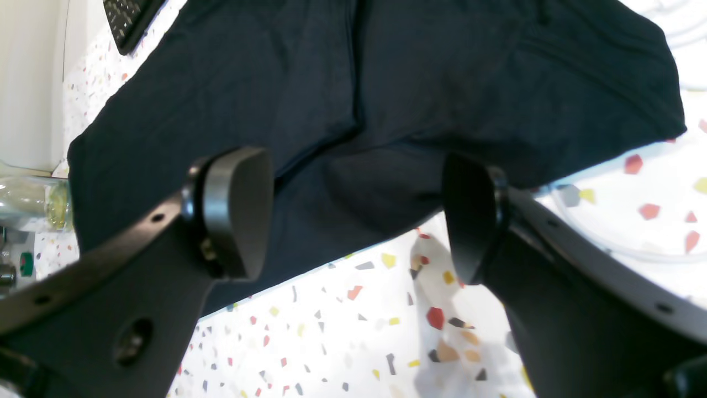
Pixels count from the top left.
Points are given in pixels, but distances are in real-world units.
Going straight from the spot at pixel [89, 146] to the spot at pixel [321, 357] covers 55 cm.
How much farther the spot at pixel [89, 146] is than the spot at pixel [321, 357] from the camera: 26 cm.
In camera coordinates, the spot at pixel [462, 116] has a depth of 19 cm.
